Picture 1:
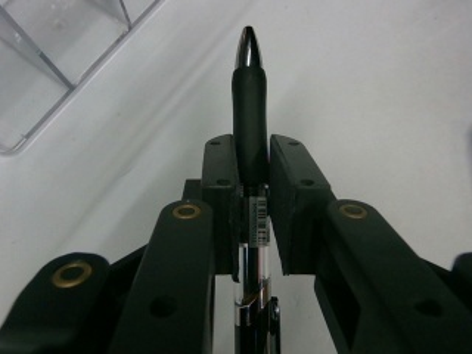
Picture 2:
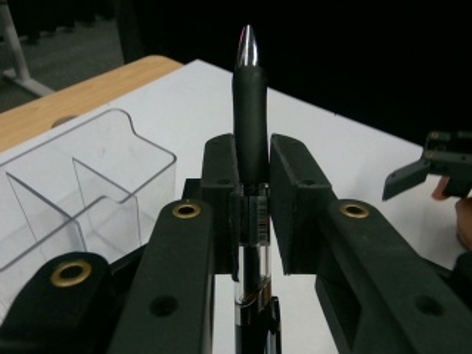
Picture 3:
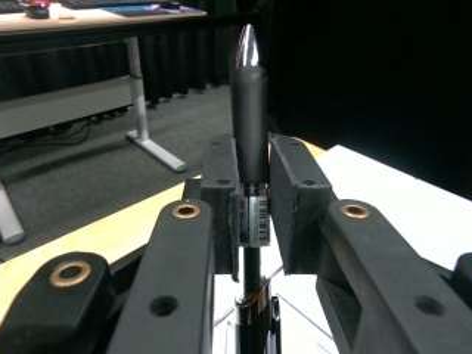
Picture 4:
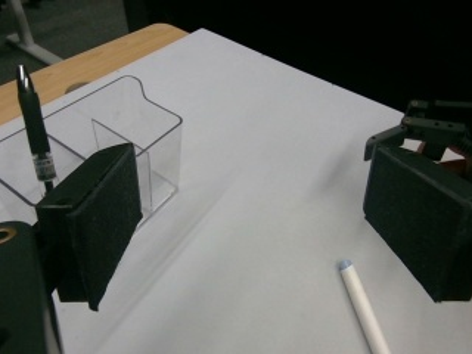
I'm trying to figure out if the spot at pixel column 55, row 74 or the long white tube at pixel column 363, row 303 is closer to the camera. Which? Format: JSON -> {"estimate": "long white tube at pixel column 363, row 303"}
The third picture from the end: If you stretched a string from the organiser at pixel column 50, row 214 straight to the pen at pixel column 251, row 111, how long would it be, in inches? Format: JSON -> {"estimate_in": 5.3}
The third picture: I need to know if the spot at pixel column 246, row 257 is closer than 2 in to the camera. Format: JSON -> {"estimate": false}
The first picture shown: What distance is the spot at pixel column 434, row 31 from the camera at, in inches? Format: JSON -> {"estimate_in": 6.6}
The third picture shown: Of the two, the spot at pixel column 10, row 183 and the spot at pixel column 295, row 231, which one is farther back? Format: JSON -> {"estimate": "spot at pixel column 10, row 183"}
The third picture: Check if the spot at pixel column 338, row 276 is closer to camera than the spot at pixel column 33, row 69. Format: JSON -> {"estimate": true}
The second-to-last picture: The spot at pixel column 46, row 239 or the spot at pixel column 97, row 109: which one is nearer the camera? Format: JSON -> {"estimate": "spot at pixel column 46, row 239"}
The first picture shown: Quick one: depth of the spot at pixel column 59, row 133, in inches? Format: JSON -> {"estimate_in": 5.8}
